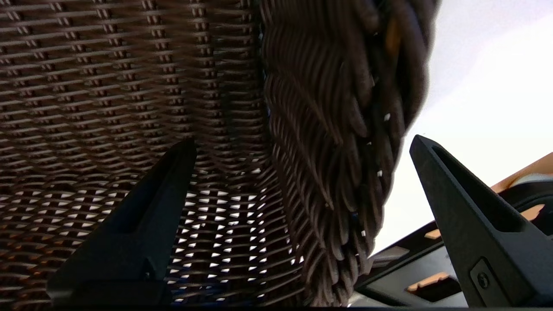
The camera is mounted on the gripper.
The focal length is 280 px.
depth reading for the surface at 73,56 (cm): 14.5
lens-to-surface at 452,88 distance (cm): 17.2
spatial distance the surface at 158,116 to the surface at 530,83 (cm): 22.6
